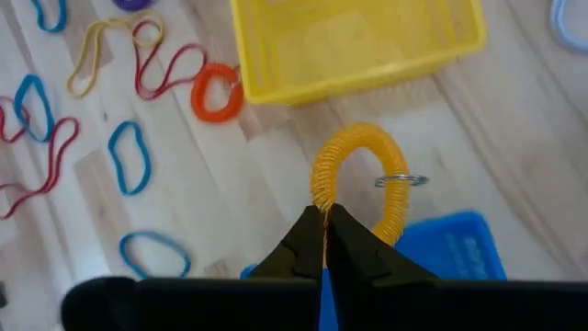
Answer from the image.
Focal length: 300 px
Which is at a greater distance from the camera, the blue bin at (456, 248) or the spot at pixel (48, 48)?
spot at pixel (48, 48)

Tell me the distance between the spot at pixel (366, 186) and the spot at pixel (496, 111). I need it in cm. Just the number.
11.1

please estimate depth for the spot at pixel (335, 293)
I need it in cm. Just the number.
8.5

